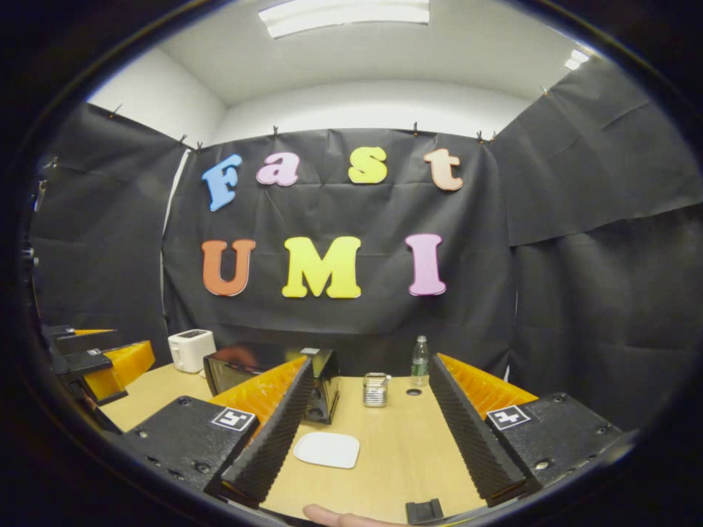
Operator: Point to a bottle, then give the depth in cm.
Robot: (419, 362), 72.8cm
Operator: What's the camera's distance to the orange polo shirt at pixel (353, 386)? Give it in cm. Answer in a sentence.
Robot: This image doesn't seem to have an orange polo shirt in it.
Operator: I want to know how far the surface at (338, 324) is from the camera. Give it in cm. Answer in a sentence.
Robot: I'd estimate 99.6cm.
